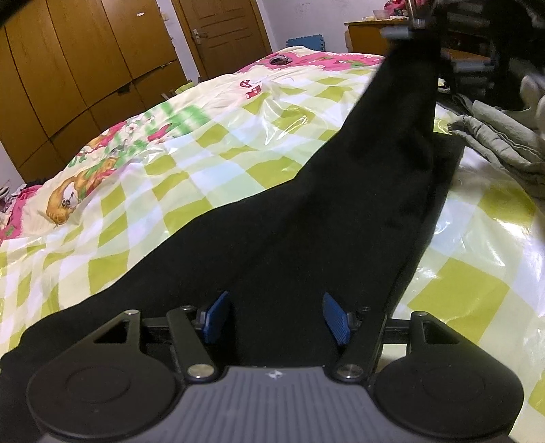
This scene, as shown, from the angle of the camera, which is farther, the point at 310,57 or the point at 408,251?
the point at 310,57

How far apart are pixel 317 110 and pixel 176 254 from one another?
0.33 meters

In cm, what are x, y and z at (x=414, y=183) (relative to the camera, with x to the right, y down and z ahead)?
(12.3, -4.5, 19.5)

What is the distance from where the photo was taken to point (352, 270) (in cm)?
16.3

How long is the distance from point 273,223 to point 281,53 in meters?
1.26

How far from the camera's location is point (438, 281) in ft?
0.46

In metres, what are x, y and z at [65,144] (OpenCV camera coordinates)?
(-1.665, -0.730, 1.423)

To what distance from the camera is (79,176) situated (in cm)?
50.4

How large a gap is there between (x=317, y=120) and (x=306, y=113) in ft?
0.12

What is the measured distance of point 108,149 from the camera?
2.231 feet

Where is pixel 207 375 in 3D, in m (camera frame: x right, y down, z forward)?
(-0.017, 0.036, 0.058)

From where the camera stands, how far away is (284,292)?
16.0cm

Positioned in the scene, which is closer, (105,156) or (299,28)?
(105,156)

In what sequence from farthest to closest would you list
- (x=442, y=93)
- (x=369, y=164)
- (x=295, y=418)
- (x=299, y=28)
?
(x=299, y=28), (x=442, y=93), (x=369, y=164), (x=295, y=418)

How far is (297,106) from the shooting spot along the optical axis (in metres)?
0.40

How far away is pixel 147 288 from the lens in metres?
0.16

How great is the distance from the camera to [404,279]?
147mm

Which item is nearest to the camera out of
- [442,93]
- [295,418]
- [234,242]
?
[295,418]

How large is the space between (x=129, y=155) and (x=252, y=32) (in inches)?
105.63

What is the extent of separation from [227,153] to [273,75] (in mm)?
445

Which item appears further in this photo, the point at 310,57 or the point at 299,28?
the point at 299,28

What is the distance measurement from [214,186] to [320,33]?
241.3cm

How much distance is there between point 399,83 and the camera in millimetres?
166
